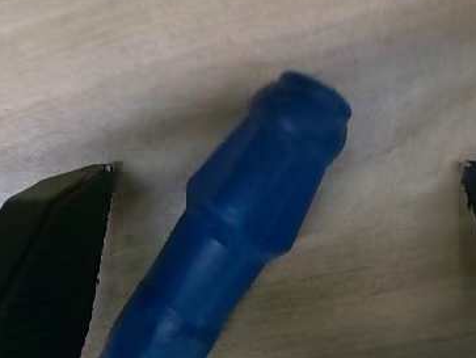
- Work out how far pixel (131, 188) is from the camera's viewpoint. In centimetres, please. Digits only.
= 10.5
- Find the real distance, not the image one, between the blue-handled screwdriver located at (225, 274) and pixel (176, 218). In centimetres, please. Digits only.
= 2.1
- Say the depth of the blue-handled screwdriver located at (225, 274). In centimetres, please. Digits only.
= 9.0
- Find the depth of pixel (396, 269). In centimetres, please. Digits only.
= 10.5
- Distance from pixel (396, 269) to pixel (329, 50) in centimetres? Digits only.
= 4.6
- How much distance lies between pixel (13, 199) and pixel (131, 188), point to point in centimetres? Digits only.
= 3.0
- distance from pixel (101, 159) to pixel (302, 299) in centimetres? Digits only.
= 5.0
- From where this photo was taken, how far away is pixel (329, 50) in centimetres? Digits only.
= 10.1
